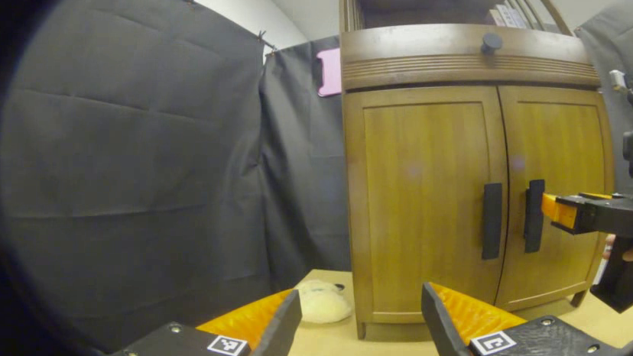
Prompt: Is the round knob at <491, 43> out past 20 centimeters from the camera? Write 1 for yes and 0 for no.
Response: 1

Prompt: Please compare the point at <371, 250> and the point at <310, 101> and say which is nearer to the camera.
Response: point at <371, 250>

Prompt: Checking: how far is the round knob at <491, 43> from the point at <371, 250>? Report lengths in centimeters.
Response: 49.5

